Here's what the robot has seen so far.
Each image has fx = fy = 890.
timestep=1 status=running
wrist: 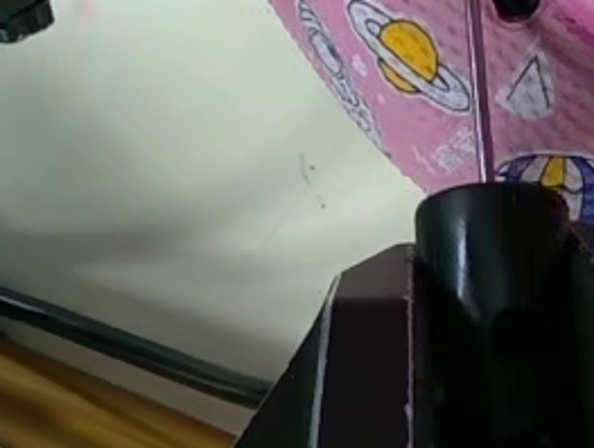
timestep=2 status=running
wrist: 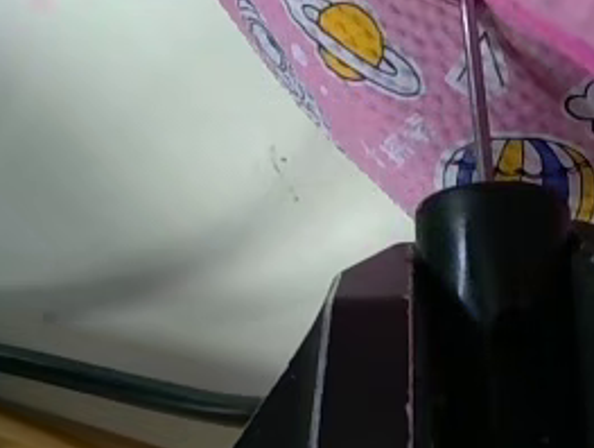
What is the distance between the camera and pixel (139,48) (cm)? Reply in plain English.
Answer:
Close to 24.3 centimetres.
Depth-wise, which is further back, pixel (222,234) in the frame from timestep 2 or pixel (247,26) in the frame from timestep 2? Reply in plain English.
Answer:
Pixel (222,234) in the frame from timestep 2 is more distant.
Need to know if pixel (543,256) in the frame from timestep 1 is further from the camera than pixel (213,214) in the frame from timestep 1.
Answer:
No.
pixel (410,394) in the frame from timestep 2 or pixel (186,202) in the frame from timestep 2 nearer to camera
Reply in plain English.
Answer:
Pixel (410,394) in the frame from timestep 2 is closest.
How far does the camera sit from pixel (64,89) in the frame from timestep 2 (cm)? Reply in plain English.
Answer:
Looks like 25.5 centimetres.
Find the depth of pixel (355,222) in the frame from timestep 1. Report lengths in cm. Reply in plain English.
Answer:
Maybe 24.1 centimetres.
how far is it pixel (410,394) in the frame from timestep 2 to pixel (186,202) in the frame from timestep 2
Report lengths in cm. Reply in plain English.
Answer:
Approximately 18.4 centimetres.
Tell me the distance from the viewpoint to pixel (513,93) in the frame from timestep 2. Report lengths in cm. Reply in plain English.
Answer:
Estimated at 11.1 centimetres.
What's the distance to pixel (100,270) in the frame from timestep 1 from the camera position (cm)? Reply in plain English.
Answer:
The depth is 27.6 centimetres.
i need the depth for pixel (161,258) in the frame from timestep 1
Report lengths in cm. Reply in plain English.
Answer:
Looks like 26.7 centimetres.
